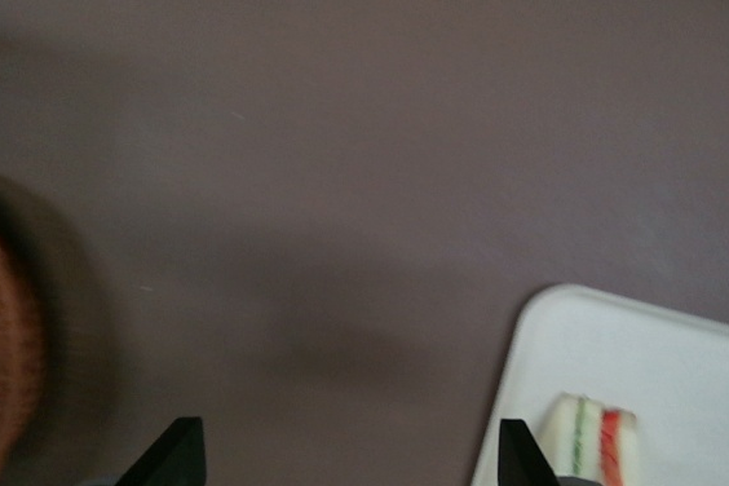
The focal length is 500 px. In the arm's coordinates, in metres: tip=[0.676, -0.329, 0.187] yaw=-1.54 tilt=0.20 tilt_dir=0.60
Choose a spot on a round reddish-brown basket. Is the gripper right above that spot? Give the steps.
Round reddish-brown basket: at (8, 313)
Going straight down, the gripper lands at: (402, 340)
Gap right in the image ≈ -0.243 m
Gap up in the image ≈ 0.026 m
Image right, in the arm's axes = (cos(yaw), sin(yaw)) = (cos(-1.54), sin(-1.54)) = (0.031, -1.000)
Image up, in the arm's axes = (-sin(yaw), cos(yaw)) = (1.000, 0.031)
Move = gap right × image right + gap up × image up = -0.243 × (0.031, -1.000) + 0.026 × (1.000, 0.031) = (0.018, 0.244) m
New position = tip + move = (0.676, -0.329) + (0.018, 0.244) = (0.694, -0.085) m
Distance to move = √(0.018² + 0.244²) = 0.245 m
Lined up (within 0.02 m)? 0.245 ≥ 0.02, so no
